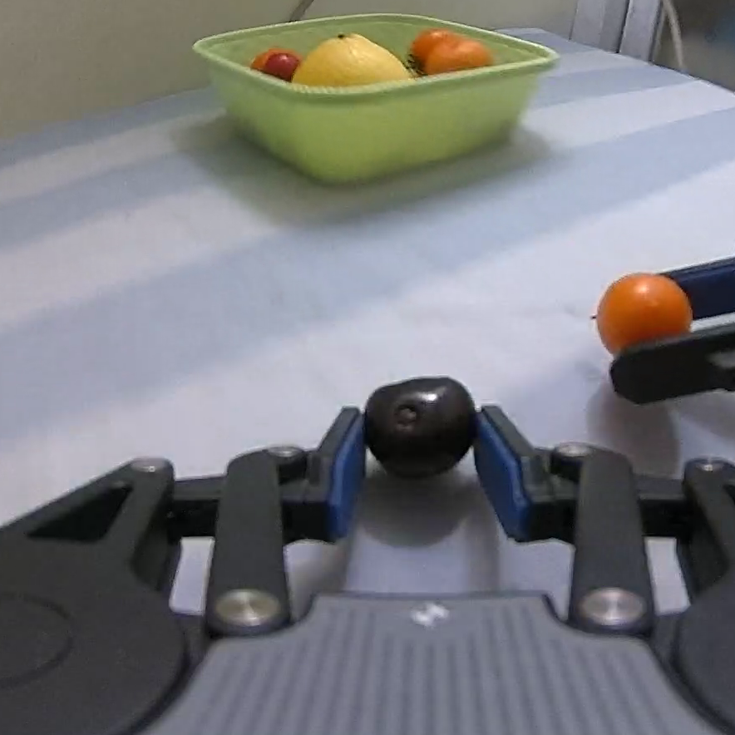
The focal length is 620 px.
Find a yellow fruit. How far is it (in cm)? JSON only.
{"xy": [342, 61], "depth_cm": 29.5}
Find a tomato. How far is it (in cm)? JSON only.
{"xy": [643, 305], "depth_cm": 17.6}
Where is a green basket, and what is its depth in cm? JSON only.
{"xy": [338, 133], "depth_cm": 28.0}
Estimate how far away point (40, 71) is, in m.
0.36
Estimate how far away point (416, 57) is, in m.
0.36
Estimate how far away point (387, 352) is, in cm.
21.3
